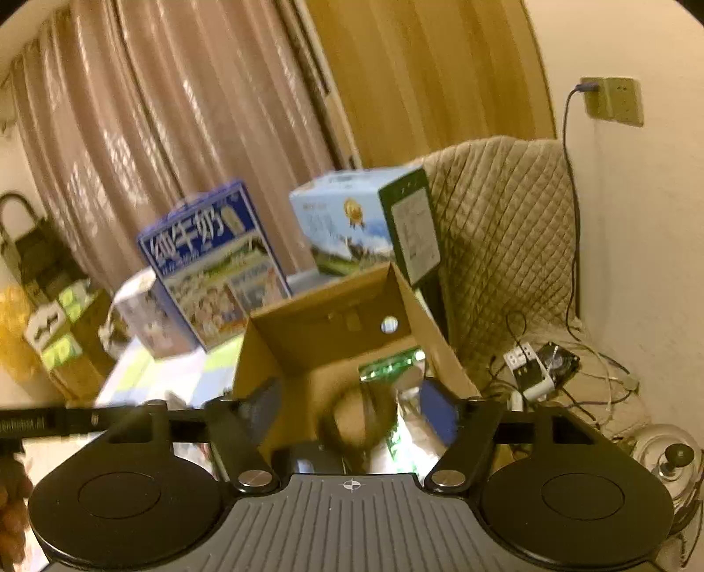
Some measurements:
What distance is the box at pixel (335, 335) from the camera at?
The depth is 46.9 cm.
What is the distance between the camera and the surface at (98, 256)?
156.4 cm from the camera.
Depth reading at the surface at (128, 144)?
About 125.8 cm.
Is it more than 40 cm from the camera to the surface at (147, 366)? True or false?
true
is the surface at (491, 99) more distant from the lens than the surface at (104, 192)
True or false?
false
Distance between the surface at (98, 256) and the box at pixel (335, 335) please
The distance is about 189.1 cm.
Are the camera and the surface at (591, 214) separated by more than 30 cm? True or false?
true
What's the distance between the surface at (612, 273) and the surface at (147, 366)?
Estimated: 112.3 cm.
